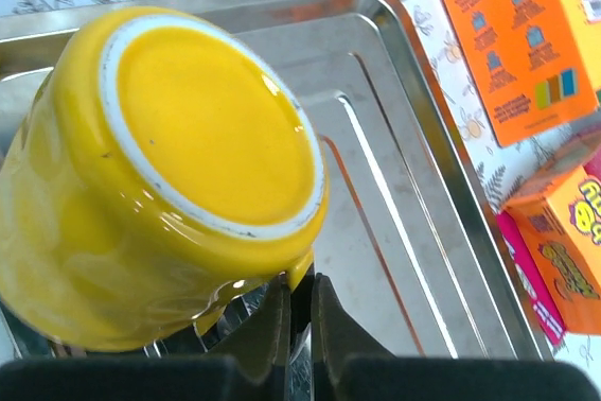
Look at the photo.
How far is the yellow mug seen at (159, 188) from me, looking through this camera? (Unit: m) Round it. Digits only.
0.09
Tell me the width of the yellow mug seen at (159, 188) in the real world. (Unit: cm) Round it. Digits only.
8
